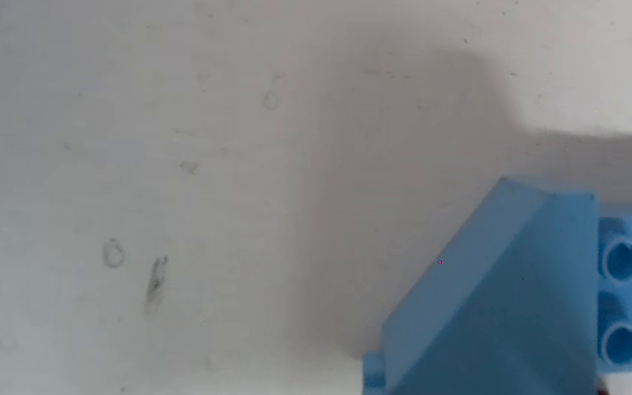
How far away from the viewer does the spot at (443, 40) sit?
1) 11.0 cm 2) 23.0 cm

1

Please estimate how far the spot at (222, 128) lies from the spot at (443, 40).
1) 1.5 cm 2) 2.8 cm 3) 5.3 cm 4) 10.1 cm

3

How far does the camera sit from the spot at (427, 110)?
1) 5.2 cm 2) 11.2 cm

2

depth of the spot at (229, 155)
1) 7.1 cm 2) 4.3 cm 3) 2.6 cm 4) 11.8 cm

4

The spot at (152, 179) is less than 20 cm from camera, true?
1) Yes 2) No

1

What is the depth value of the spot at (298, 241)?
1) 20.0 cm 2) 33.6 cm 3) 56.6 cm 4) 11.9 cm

4

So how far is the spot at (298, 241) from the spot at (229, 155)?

2.3 cm

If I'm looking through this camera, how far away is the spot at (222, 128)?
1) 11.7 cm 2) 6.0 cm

1

